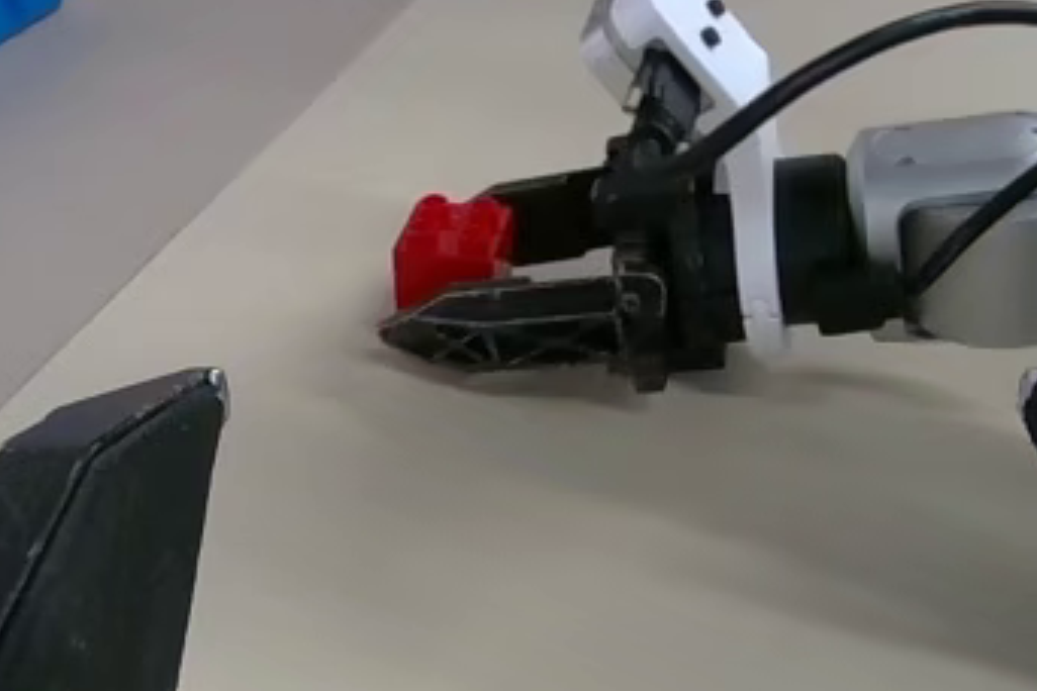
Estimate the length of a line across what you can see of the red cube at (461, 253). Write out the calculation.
True span ≈ 3.4 cm
Opposite edges: (392, 253), (507, 253)
Span in pixels = 507 − 392 = 115 px
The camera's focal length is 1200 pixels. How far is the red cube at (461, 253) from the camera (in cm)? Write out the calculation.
Distance from the camera = focal length × true span / span in pixels = 1200 × 3.4 / 115 = 35.5 cm
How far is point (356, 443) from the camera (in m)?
0.338
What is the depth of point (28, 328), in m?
0.385
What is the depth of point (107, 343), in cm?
37.8
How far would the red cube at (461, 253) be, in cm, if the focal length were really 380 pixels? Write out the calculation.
Distance from the camera = focal length × true span / span in pixels = 380 × 3.4 / 115 = 11.2 cm
